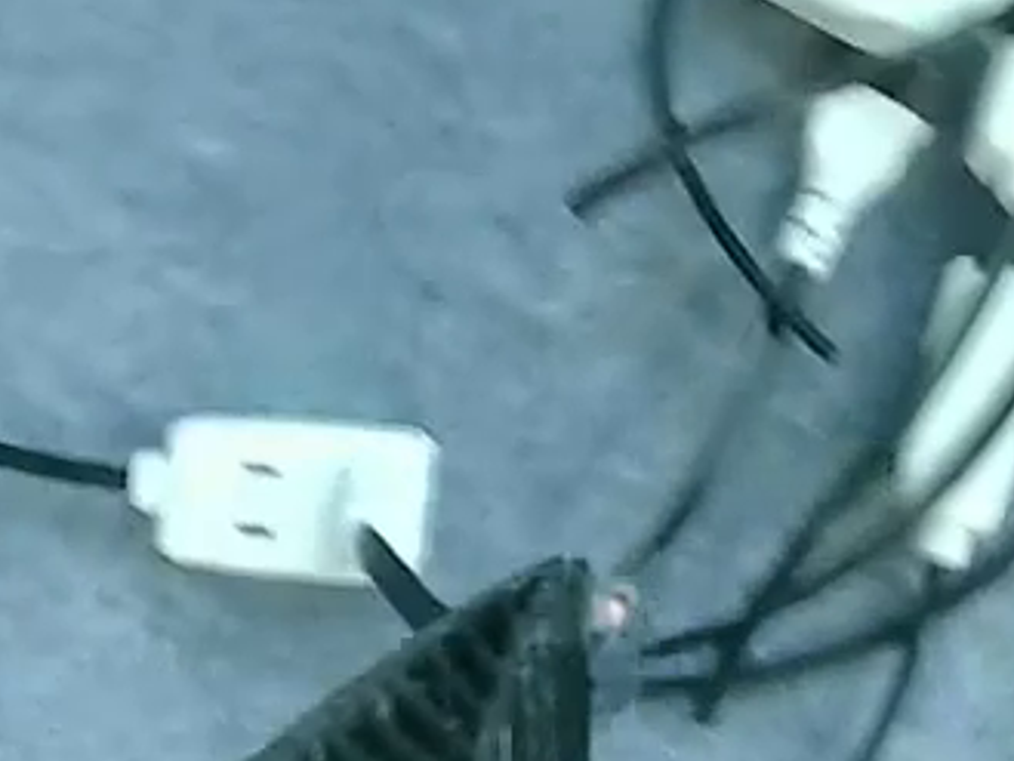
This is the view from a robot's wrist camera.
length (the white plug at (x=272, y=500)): 2 in
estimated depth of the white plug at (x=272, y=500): 11 in
